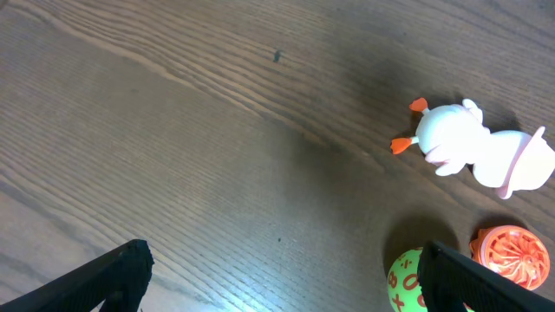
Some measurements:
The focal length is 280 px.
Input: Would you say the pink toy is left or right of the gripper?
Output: Right.
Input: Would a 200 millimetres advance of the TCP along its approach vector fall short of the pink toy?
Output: No.
